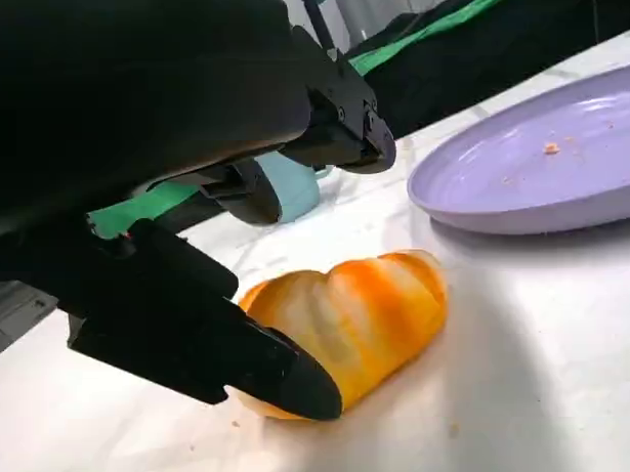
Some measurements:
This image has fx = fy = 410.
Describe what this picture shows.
A black robotic gripper is positioned at a golden-orange piece of bread on a white surface, with a purple plate and a light blue object nearby.

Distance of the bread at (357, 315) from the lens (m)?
0.147 m or so.

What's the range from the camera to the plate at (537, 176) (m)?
0.250 m, roughly.

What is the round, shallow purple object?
It is a plate with a few crumbs on it.

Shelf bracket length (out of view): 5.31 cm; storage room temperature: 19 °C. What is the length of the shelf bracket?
The shelf bracket is 5.31 cm long.

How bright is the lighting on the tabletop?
Bright, with soft shadows.

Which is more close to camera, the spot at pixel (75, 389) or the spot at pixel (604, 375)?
The spot at pixel (604, 375) is in front.

